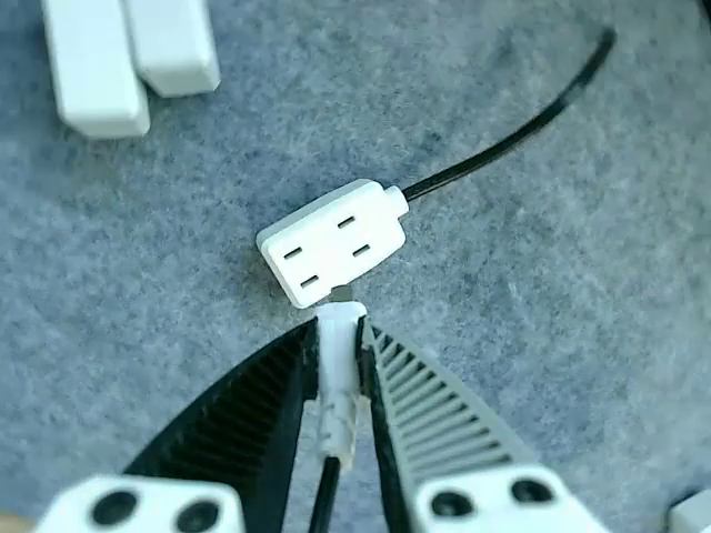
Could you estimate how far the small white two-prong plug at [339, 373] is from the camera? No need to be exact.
The depth is 13 cm.
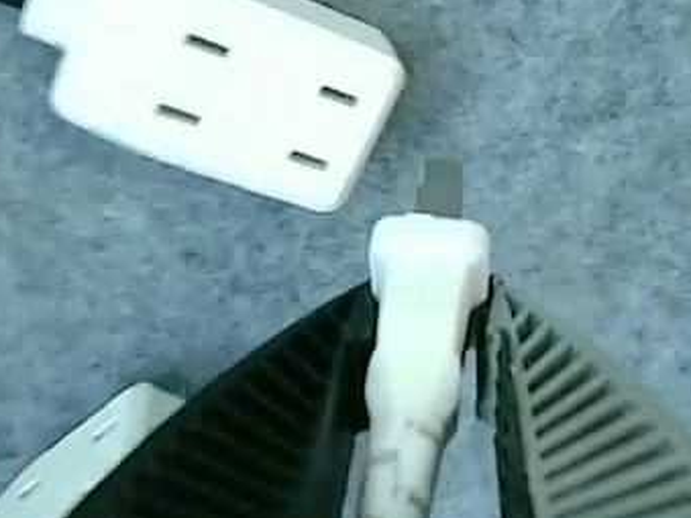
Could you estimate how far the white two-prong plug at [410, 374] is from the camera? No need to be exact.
The depth is 12 cm.
